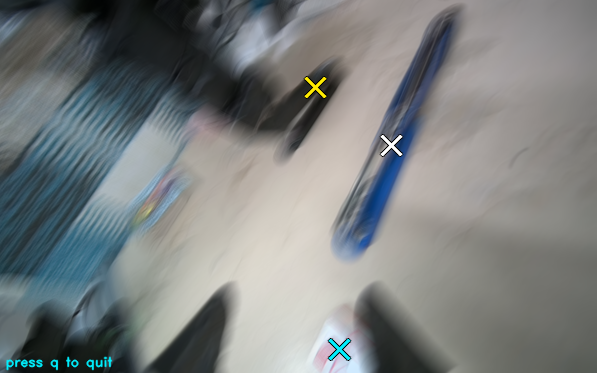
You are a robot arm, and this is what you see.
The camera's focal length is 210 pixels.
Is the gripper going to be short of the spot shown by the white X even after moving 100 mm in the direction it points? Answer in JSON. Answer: {"result": true}
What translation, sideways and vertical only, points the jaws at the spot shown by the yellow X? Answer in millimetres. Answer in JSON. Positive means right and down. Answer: {"right_mm": 34, "down_mm": -67}
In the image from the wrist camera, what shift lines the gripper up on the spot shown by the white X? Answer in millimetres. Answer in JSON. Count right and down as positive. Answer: {"right_mm": 101, "down_mm": -24}
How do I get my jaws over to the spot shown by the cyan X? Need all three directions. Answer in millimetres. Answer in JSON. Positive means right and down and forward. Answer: {"right_mm": 38, "down_mm": 107, "forward_mm": 36}
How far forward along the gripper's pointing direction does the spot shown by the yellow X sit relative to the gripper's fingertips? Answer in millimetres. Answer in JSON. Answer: {"result_mm": 287}
